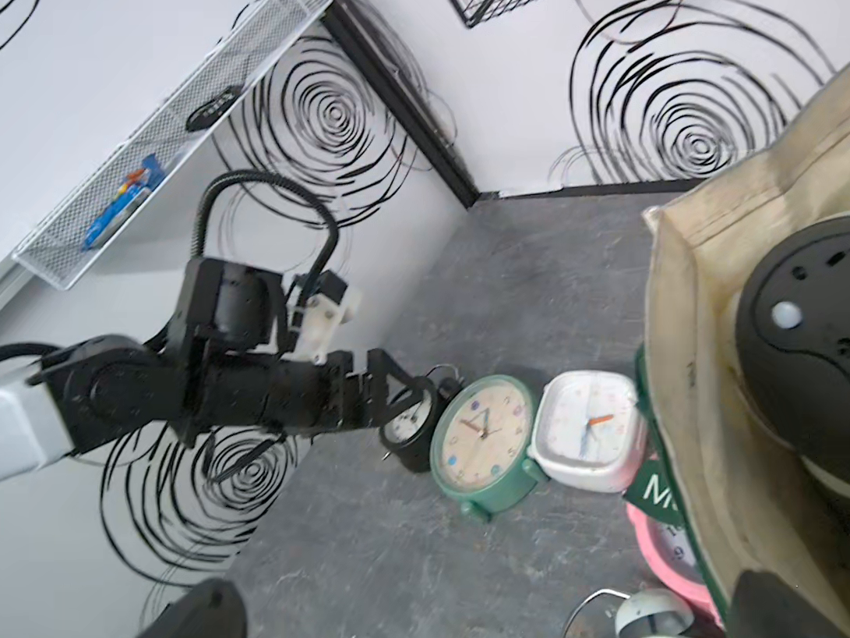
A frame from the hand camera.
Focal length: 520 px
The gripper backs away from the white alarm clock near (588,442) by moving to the left.
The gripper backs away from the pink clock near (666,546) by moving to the left.
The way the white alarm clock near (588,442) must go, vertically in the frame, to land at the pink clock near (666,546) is down.
